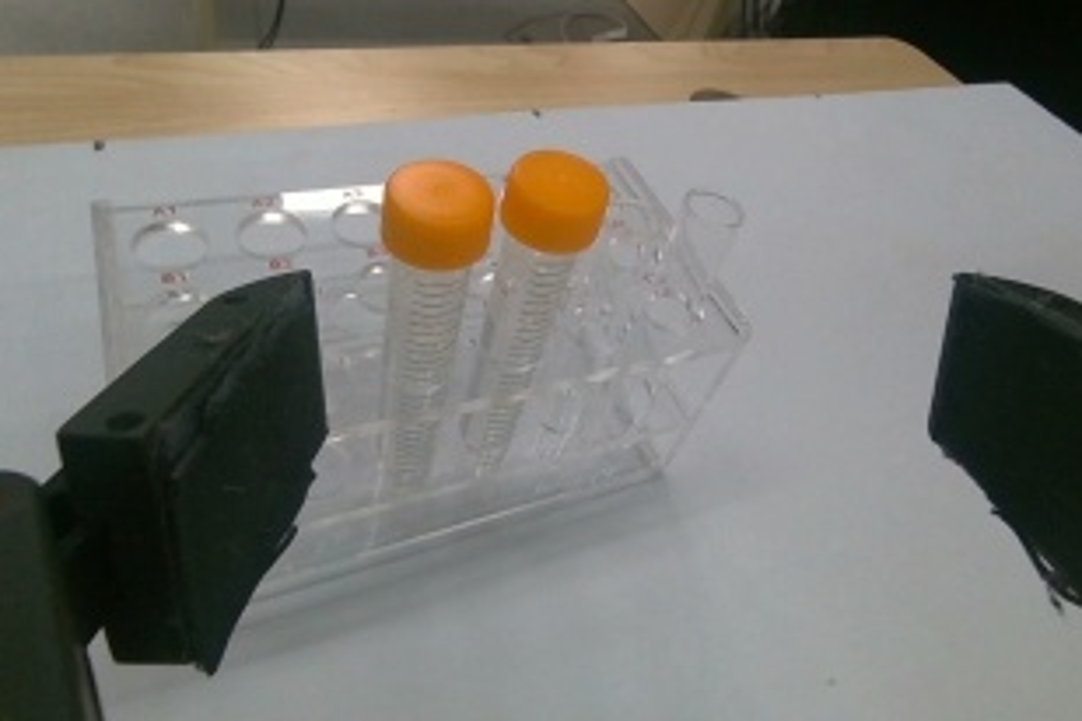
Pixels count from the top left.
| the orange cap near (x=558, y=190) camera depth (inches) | 5.9 |
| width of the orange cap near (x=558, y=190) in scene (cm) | 2.0 |
